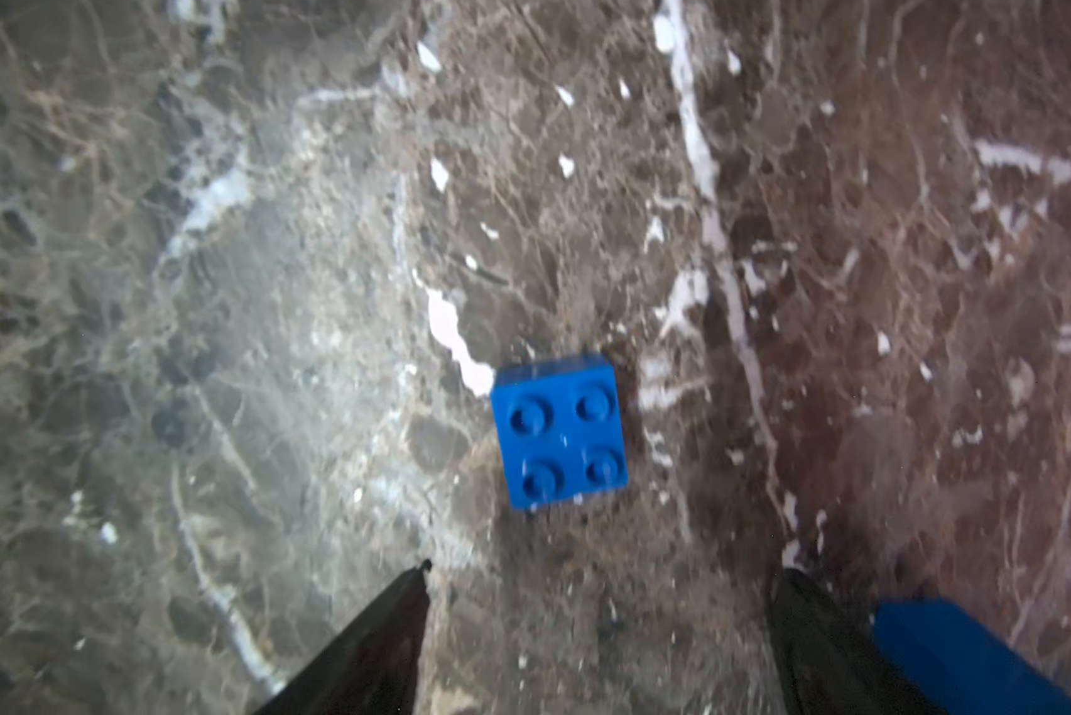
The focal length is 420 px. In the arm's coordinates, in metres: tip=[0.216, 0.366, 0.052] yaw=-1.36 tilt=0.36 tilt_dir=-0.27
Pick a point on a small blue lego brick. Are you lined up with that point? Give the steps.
Small blue lego brick: at (554, 404)
Where the gripper would land: (578, 500)
Offset right in the image: about -0.009 m
Offset up in the image: about 0.035 m
Image right, in the arm's axes = (cos(yaw), sin(yaw)) = (cos(-1.36), sin(-1.36)) = (0.209, -0.978)
Image up, in the arm's axes = (-sin(yaw), cos(yaw)) = (0.978, 0.209)
Move = offset right * image right + offset up * image up = -0.009 * (0.209, -0.978) + 0.035 * (0.978, 0.209) = (0.032, 0.016) m
Goal = tip + move = (0.216, 0.366) + (0.032, 0.016) = (0.248, 0.382) m
Distance to move = sqrt(0.032^2 + 0.016^2) = 0.036 m
Lined up (within 0.02 m)? 0.036 >= 0.02, so no
